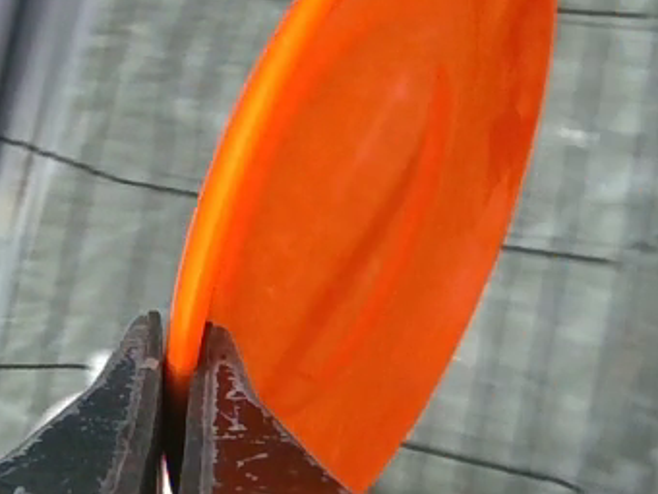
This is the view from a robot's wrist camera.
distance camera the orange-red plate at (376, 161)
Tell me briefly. Depth: 181 mm.
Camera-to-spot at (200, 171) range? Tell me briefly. Somewhere near 526 mm.
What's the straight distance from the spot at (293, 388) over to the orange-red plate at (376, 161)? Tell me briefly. Roughly 52 mm.
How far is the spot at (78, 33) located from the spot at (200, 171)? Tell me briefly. About 137 mm.
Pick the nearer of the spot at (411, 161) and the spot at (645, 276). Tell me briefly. Should be the spot at (411, 161).
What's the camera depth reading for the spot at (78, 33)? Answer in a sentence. I'd say 557 mm.
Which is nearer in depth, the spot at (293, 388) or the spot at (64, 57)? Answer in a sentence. The closer one is the spot at (293, 388).
